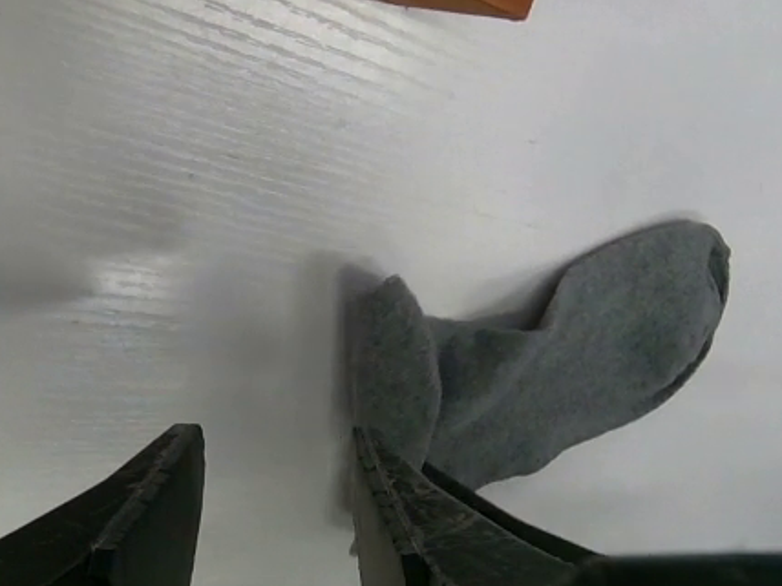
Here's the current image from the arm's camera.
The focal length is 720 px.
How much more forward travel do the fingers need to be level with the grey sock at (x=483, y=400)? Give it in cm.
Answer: Around 6.2 centimetres.
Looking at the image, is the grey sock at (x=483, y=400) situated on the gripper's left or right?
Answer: Right.
